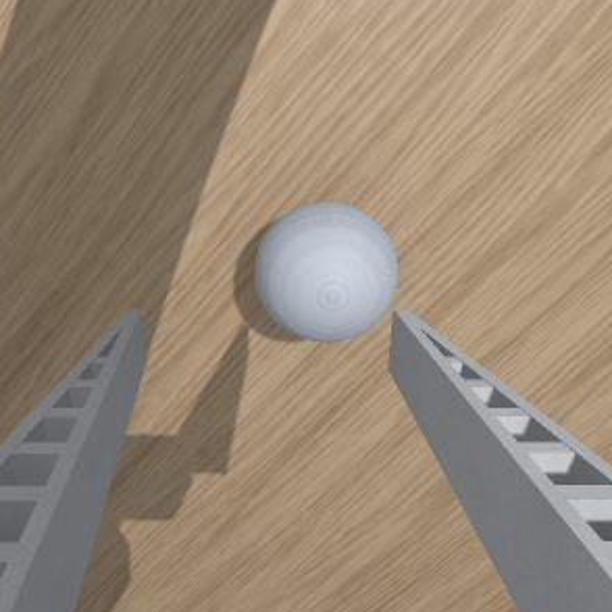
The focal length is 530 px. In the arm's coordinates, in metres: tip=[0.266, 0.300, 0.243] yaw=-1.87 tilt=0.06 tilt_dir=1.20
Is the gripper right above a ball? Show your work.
Ball: pixel (325, 271)
Where the gripper would land: (265, 217)
Offset right in the picture ~ 0.025 m
Offset up in the picture ~ -0.007 m
Picture right, in the arm's axes = (cos(yaw), sin(yaw)) = (cos(-1.87), sin(-1.87)) = (-0.295, -0.956)
Picture up, in the arm's axes = (-sin(yaw), cos(yaw)) = (0.956, -0.295)
Move = offset right * picture right + offset up * picture up = 0.025 * (-0.295, -0.956) + (-0.007) * (0.956, -0.295) = (-0.014, -0.022) m
Goal = tip + move = (0.266, 0.300) + (-0.014, -0.022) = (0.252, 0.278) m
Length of the move = sqrt((-0.014)**2 + (-0.022)**2) = 0.026 m
Lined up (within 0.02 m)? 0.026 >= 0.02, so no
